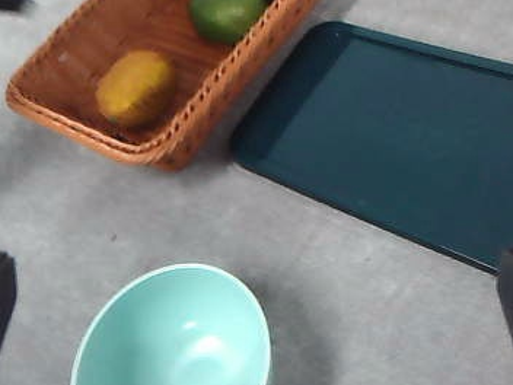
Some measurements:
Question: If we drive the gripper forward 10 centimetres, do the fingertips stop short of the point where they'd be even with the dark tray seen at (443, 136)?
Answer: yes

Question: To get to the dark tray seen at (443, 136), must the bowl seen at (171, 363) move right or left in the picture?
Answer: right

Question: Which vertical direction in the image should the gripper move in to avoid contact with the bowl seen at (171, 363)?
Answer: up

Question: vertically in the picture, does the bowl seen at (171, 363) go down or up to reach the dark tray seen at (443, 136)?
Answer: up

